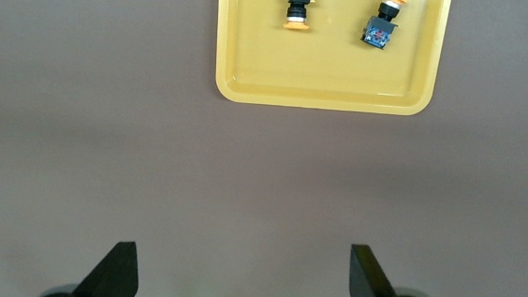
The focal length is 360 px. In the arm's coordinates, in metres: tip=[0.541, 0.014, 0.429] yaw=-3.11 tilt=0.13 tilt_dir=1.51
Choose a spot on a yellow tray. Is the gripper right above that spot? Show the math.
Yellow tray: pixel (321, 66)
Going straight down, the gripper lands at: (264, 93)
Error right in the image ≈ 0.090 m
Error up in the image ≈ 0.037 m
Image right, in the arm's axes = (cos(yaw), sin(yaw)) = (cos(-3.11), sin(-3.11)) = (-1.000, -0.032)
Image up, in the arm's axes = (-sin(yaw), cos(yaw)) = (0.032, -1.000)
Move = error right × image right + error up × image up = 0.090 × (-1.000, -0.032) + 0.037 × (0.032, -1.000) = (-0.089, -0.040) m
New position = tip + move = (0.541, 0.014) + (-0.089, -0.040) = (0.452, -0.026) m
Length of the move = √((-0.089)² + (-0.040)²) = 0.098 m
Lined up (within 0.02 m)? 0.098 ≥ 0.02, so no
